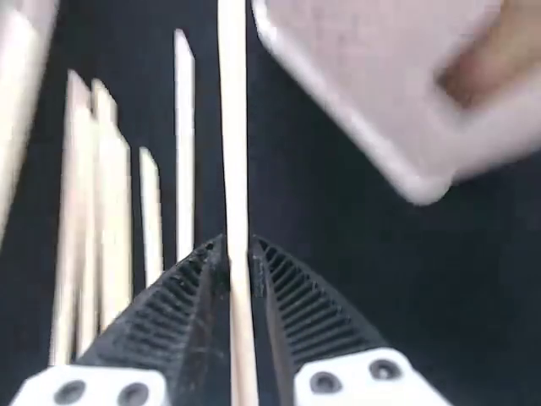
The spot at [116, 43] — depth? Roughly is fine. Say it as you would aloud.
Two hundred two millimetres
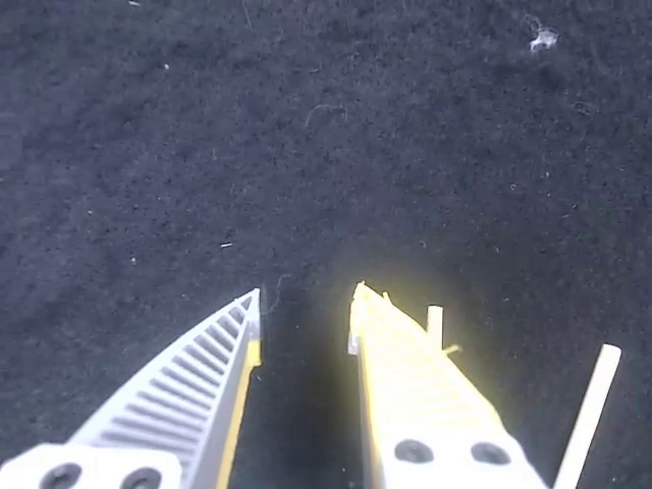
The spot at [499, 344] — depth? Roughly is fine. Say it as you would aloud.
One hundred fifty-three millimetres
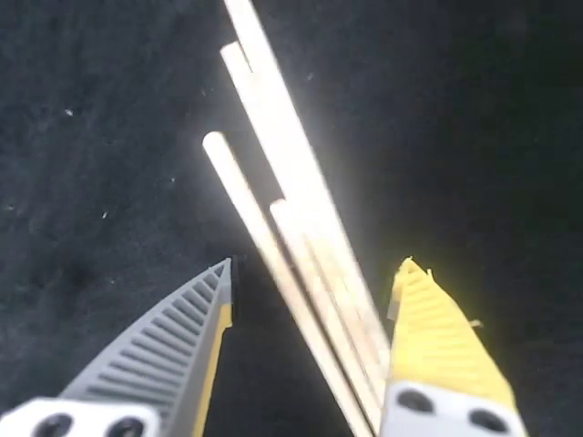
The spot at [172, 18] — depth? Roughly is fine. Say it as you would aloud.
One hundred seven millimetres
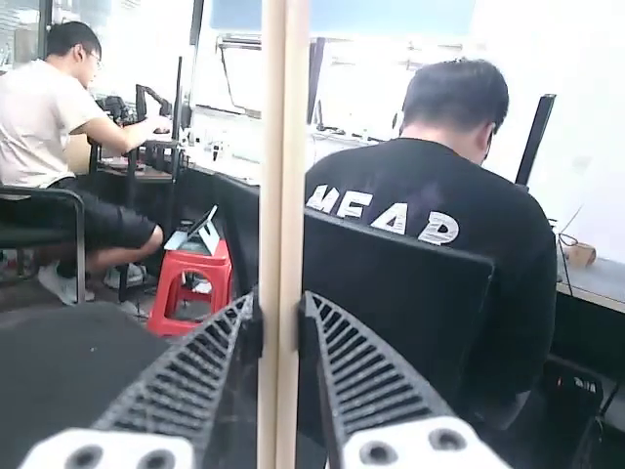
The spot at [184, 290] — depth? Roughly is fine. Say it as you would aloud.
One thousand six hundred ninety-eight millimetres
